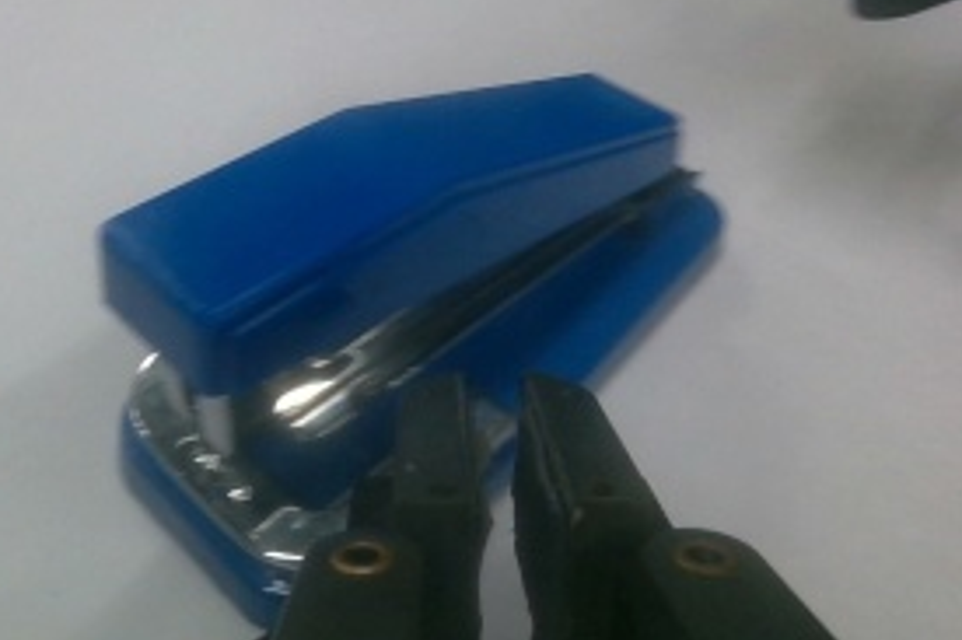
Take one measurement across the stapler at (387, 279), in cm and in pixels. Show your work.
Actual size ≈ 11.8 cm
Edge pixels: (126, 467), (641, 98)
Apparent size = sqrt((641 - 126)^2 + (467 - 98)^2) = 634 px
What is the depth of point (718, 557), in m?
0.070
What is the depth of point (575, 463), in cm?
8.3
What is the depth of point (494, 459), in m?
0.114
